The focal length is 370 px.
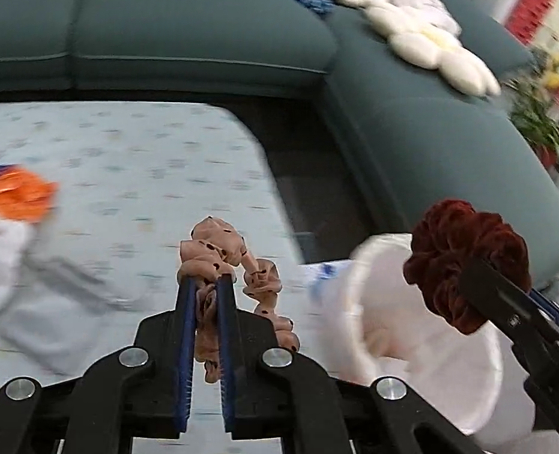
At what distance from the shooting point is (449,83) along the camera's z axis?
3.068 feet

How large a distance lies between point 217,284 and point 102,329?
0.727 ft

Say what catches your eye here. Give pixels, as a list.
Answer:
- pink dotted scrunchie (227, 259)

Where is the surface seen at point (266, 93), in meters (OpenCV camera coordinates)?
(-0.029, -0.367, 0.984)

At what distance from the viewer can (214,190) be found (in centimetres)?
41.3

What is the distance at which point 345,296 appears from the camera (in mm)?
364

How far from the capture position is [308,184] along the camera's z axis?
1133mm

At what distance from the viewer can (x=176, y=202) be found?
1.264ft

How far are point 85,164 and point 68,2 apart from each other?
0.590 meters

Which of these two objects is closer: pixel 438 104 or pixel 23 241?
pixel 23 241

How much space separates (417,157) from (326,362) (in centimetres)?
54.3

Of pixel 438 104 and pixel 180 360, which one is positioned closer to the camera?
pixel 180 360

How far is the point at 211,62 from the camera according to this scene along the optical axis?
80.7 cm

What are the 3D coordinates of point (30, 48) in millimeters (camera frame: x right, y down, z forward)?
(-525, -383, 595)

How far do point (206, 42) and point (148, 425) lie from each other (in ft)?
2.806

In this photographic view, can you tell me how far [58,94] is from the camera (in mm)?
751

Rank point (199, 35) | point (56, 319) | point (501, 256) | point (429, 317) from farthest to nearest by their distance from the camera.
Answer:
point (199, 35)
point (429, 317)
point (56, 319)
point (501, 256)

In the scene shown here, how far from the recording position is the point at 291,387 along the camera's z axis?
7.2cm
